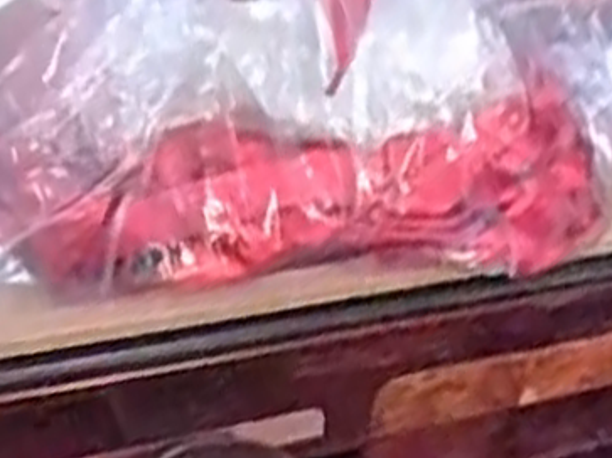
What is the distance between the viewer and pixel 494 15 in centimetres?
52.7

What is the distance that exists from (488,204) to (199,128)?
0.411 feet

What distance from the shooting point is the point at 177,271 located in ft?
1.59

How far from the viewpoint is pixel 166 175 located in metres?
0.49

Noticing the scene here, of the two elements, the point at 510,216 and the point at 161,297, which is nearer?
the point at 161,297

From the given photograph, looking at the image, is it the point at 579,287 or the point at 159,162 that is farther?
the point at 579,287

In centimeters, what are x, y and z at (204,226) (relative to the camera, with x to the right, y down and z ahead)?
(-3.8, -0.1, 48.4)

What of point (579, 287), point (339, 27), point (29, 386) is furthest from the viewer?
point (579, 287)

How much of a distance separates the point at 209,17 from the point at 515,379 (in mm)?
221

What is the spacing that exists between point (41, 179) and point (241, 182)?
0.08 meters

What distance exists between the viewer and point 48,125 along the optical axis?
443 millimetres

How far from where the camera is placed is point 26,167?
451 millimetres

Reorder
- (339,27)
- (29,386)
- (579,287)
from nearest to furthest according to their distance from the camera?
(29,386) → (339,27) → (579,287)

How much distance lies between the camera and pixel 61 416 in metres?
0.47

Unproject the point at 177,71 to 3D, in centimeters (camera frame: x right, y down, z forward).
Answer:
(-4.8, -5.9, 47.7)

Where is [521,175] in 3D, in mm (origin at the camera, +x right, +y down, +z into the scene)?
(89, -22, 537)

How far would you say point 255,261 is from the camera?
1.635ft

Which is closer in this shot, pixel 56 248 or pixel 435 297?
pixel 56 248

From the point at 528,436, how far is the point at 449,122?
178 mm

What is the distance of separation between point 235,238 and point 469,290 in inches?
4.37

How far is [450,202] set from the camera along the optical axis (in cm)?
51.7

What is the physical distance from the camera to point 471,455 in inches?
23.40

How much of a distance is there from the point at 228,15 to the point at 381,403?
0.18 metres
